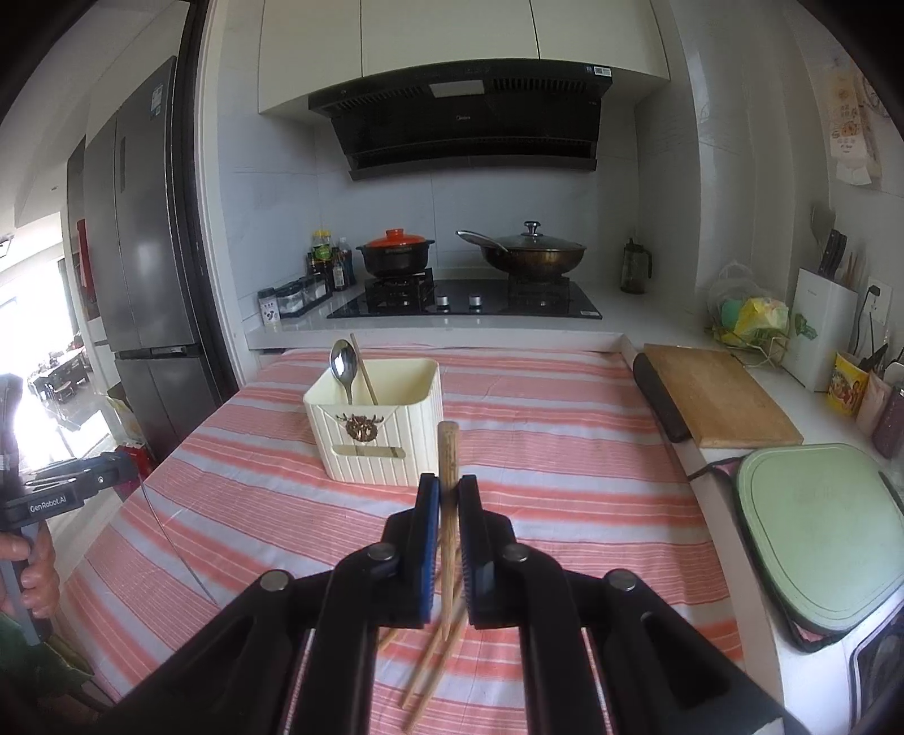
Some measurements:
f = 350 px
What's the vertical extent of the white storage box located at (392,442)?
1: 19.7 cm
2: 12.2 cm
2
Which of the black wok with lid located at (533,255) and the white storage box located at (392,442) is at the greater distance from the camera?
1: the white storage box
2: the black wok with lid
2
